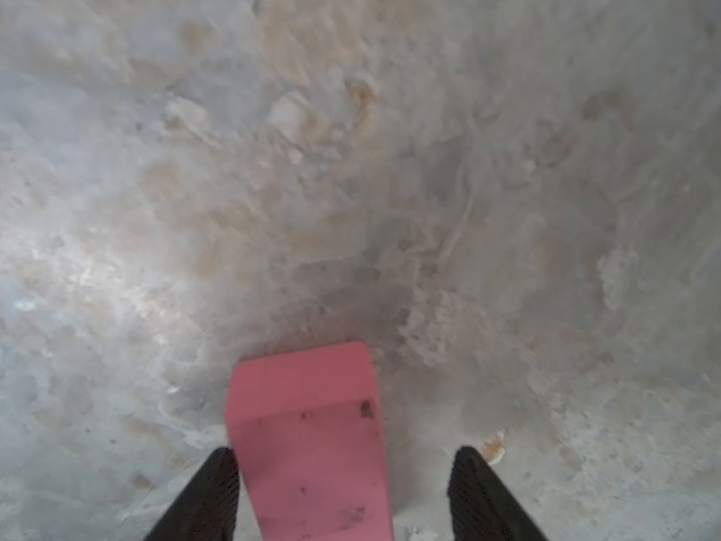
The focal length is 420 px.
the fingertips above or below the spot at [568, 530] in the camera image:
above
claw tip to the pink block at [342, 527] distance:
0.4 in
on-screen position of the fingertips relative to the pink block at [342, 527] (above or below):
above
